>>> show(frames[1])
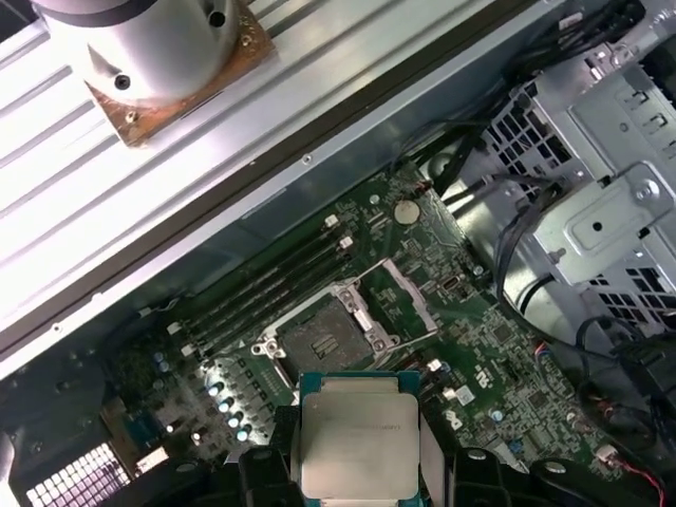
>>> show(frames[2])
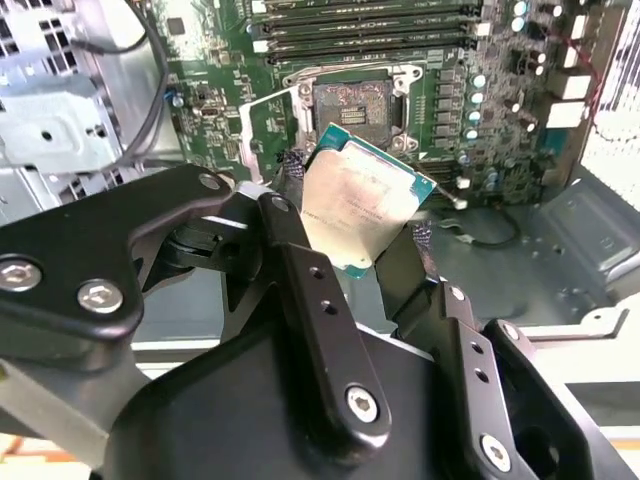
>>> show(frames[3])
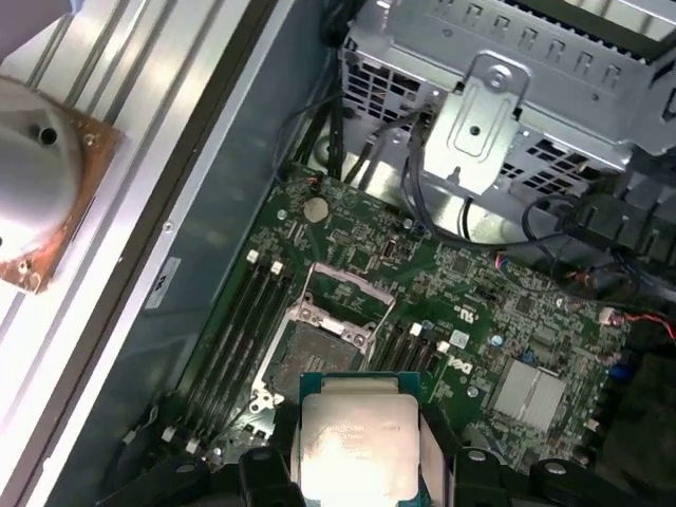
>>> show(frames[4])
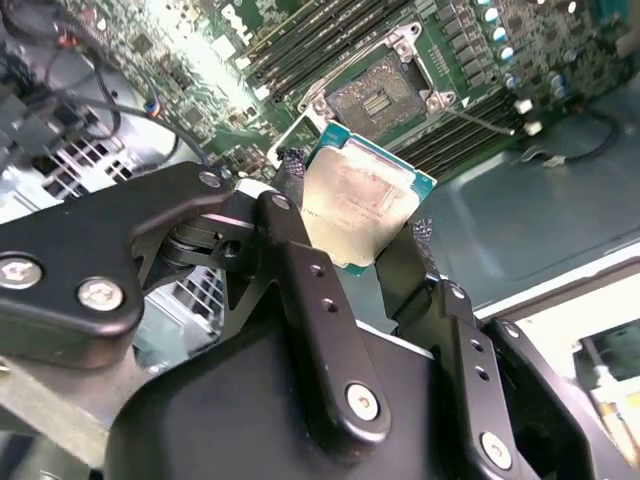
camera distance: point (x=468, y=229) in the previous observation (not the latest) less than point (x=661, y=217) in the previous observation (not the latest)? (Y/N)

N

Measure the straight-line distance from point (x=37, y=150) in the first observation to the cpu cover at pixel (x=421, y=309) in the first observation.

359 mm

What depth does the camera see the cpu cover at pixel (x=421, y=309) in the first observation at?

327 mm

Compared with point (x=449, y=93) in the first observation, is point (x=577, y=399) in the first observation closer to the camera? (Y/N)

N

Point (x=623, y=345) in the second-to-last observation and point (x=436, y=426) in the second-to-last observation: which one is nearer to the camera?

point (x=436, y=426) in the second-to-last observation

